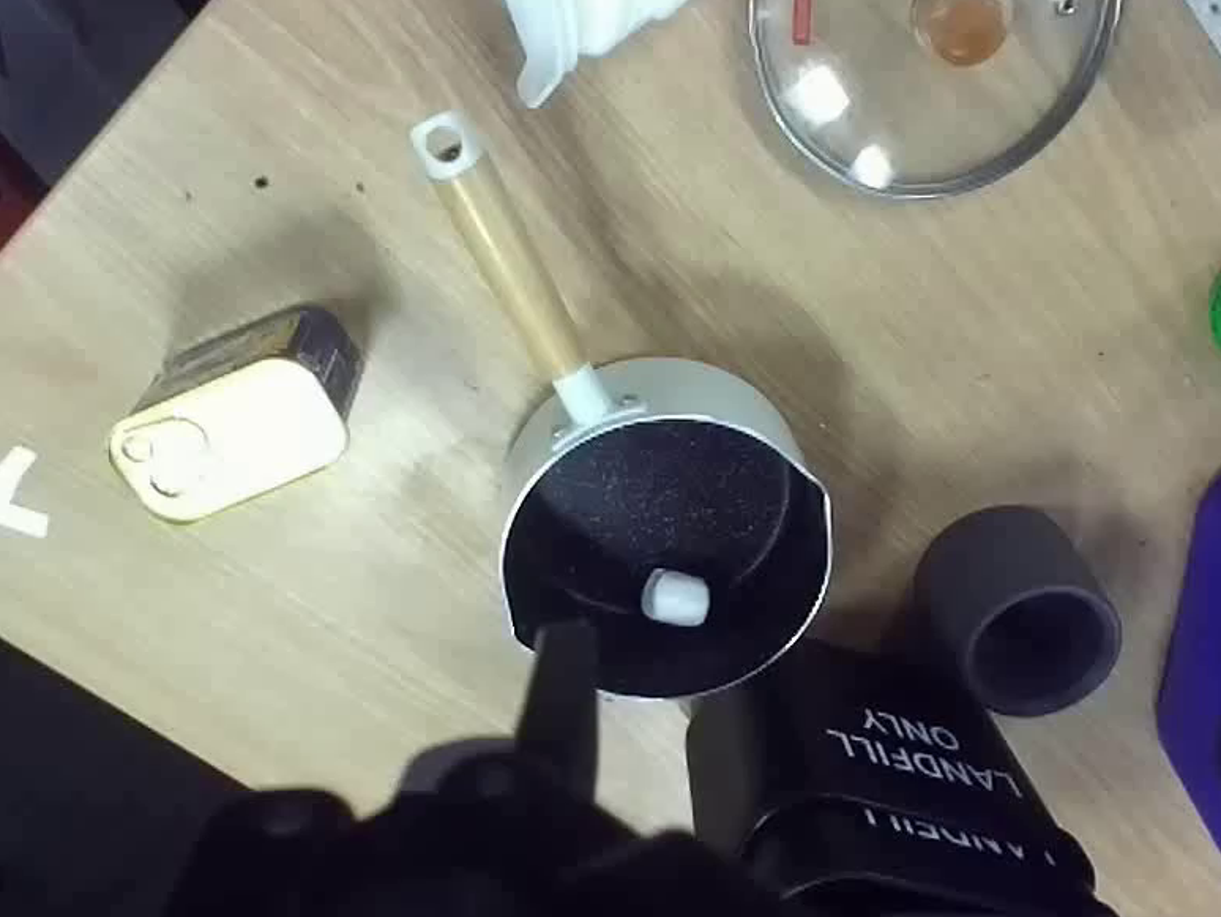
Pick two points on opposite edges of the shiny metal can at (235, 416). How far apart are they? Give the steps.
Actual size ~ 11.8 cm
Opposite edges: (113, 466), (362, 365)
Size in pixels = sqrt((362 - 113)**2 + (466 - 365)**2) = 269 px
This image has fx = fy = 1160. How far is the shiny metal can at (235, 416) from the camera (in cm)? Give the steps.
Distance from the camera = focal length * actual size / size in pixels = 1160 * 11.8 / 269 = 50.9 cm
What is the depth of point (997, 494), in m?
0.670
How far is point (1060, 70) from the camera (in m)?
0.554
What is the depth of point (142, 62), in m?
0.995
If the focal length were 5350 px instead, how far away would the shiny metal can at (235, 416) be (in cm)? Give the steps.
Distance from the camera = focal length * actual size / size in pixels = 5350 * 11.8 / 269 = 234.7 cm
